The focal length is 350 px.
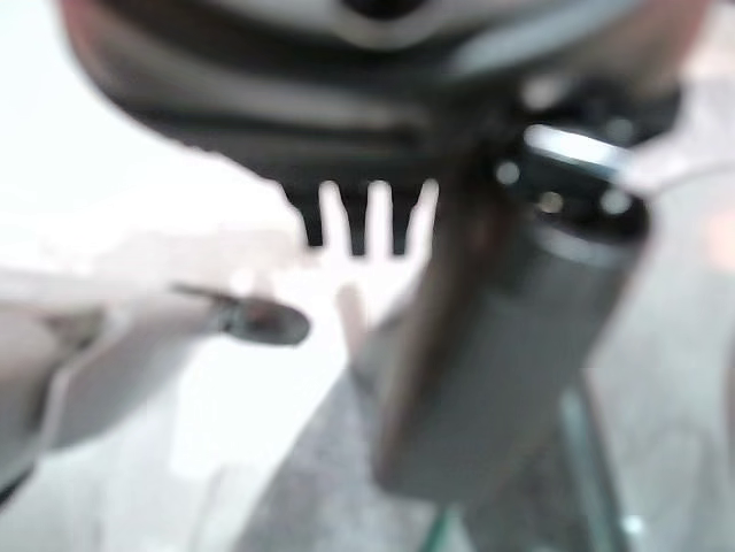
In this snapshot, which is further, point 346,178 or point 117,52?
point 346,178

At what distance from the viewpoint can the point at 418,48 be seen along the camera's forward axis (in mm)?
39

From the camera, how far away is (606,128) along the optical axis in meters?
0.042

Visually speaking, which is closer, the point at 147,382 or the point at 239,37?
the point at 239,37

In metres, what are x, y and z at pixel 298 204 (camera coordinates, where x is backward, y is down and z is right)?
(-0.133, -0.033, -0.033)

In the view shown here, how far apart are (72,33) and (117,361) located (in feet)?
0.575

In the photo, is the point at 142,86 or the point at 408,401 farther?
the point at 408,401

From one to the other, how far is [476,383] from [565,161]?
0.035 metres

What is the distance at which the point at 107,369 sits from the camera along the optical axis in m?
0.164

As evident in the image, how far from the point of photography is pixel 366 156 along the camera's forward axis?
0.060 meters

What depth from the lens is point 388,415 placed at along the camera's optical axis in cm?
8.2

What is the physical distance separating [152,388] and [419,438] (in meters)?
0.195

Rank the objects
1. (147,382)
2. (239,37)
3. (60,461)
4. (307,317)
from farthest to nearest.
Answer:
(307,317), (60,461), (147,382), (239,37)

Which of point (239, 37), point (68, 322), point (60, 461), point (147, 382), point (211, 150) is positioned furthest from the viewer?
point (60, 461)

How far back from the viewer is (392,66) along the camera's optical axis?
41 millimetres

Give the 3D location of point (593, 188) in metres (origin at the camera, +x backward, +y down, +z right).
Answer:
(-0.043, -0.012, 0.026)

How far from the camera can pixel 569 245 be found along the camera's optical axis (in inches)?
1.54

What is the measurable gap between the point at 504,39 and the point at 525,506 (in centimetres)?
14.3

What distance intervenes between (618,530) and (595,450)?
0.029 meters

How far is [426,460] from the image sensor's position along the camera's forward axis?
7.7 centimetres

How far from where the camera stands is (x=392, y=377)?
82 mm

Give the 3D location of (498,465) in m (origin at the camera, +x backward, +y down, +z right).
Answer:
(-0.071, 0.036, 0.023)

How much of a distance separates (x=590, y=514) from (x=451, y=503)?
0.272ft
